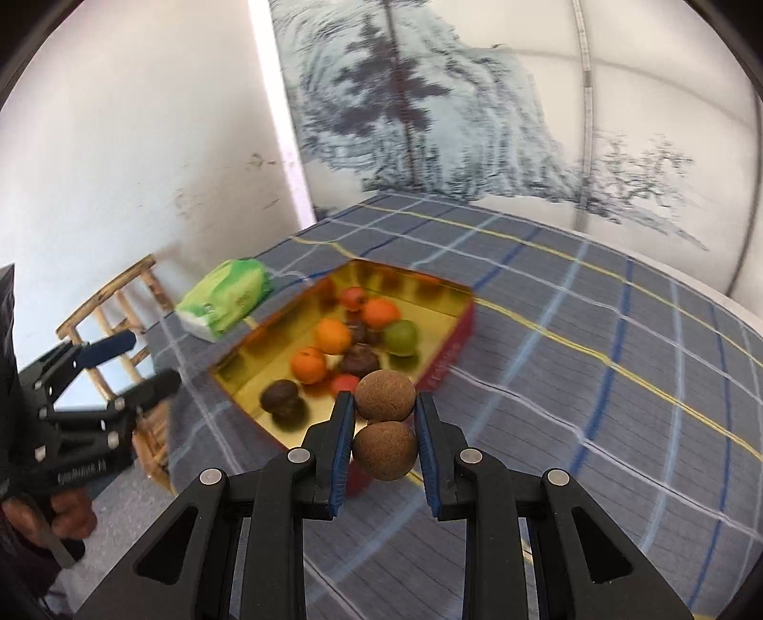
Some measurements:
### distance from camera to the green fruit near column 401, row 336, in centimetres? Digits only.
29.1

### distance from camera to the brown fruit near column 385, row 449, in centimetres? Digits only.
10.0

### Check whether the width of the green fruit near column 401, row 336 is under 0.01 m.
No

